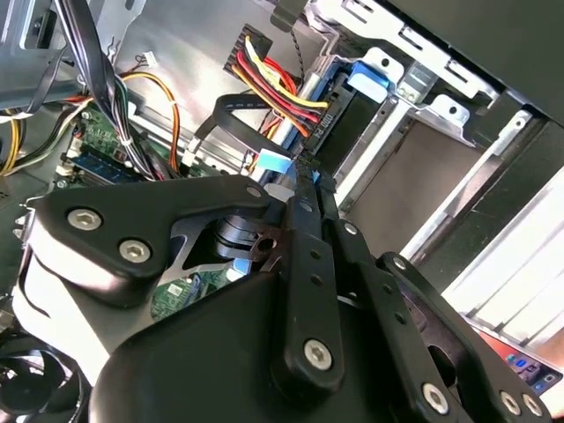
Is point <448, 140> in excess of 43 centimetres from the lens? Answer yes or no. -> no
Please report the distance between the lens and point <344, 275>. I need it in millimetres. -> ~101 millimetres
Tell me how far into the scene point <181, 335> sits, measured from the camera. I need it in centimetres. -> ~6.3 centimetres
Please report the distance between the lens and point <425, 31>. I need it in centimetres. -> ~12.7 centimetres
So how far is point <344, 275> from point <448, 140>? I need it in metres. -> ~0.153 metres
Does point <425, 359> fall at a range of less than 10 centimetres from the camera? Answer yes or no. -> yes
